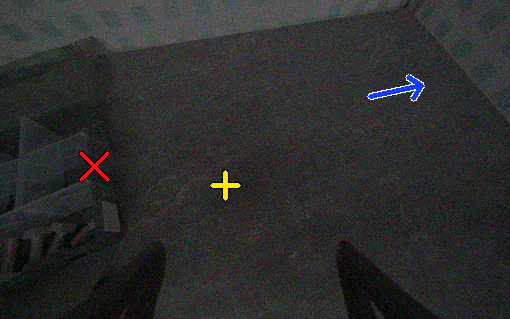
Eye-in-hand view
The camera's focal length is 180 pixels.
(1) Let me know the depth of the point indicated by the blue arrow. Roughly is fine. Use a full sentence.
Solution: The point indicated by the blue arrow lies at roughly 31 cm from the camera.
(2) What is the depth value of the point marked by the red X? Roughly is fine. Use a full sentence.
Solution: In camera coordinates, the point marked by the red X has a depth of 22 cm.
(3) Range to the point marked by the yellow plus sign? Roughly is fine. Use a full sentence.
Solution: The z-distance from the camera to the point marked by the yellow plus sign is 25 cm.
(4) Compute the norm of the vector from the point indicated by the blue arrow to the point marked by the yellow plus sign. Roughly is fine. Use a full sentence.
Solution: The straight-line distance between the point indicated by the blue arrow and the point marked by the yellow plus sign is 37 cm.
